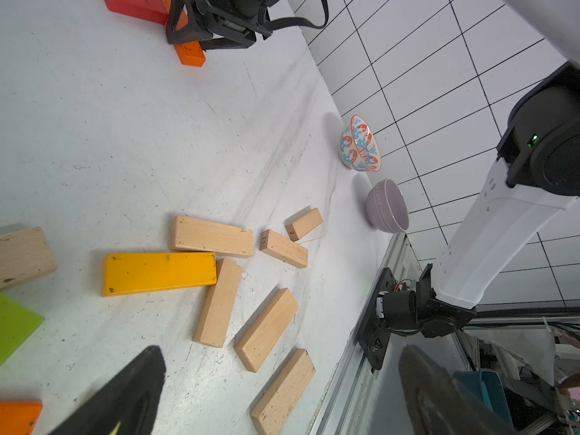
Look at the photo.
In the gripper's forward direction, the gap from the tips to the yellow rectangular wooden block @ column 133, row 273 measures 9.0 centimeters.
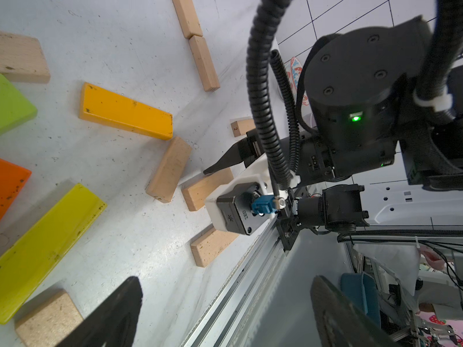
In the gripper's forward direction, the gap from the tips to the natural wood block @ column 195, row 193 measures 15.0 centimeters.
